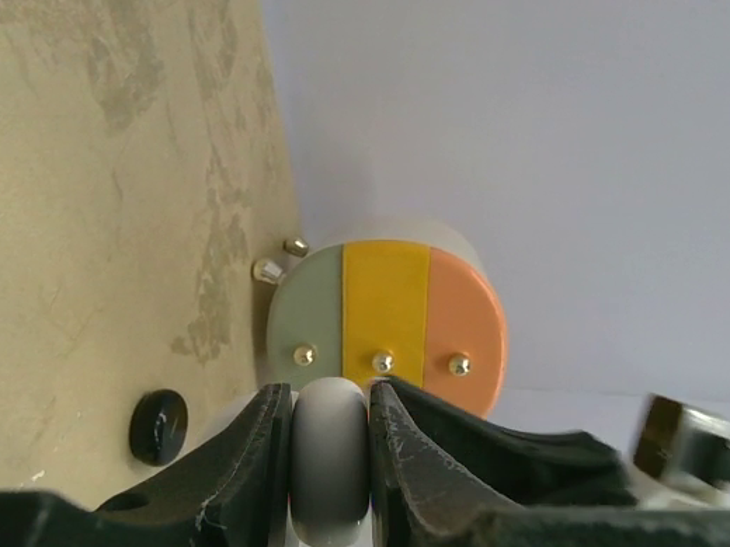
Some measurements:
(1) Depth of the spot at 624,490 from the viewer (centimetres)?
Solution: 24.5 centimetres.
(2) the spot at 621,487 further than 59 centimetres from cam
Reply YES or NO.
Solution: NO.
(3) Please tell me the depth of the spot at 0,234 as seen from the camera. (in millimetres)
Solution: I'd say 224 millimetres.
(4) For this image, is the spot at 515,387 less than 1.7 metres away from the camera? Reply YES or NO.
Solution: YES.
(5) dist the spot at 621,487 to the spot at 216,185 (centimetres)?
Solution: About 36.0 centimetres apart.
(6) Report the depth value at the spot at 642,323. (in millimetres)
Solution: Looks like 865 millimetres.
